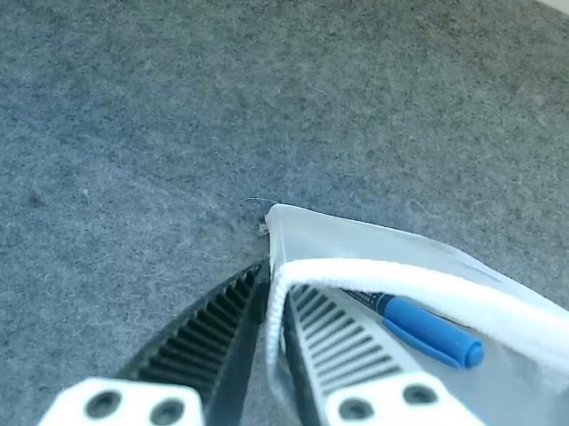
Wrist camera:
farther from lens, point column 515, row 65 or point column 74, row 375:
point column 515, row 65
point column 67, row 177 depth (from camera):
284 millimeters
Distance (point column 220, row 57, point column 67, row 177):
148 millimeters
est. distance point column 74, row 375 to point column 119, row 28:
255 millimeters
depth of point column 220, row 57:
324 millimeters
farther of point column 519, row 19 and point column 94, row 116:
point column 519, row 19
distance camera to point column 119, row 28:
317 millimeters
